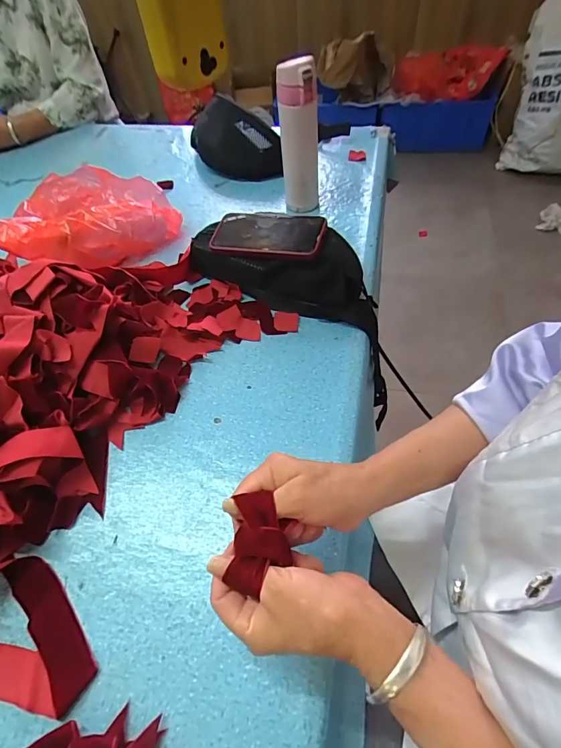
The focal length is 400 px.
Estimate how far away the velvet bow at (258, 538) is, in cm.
32.0
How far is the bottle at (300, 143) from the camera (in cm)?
64.8
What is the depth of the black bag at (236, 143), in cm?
80.7
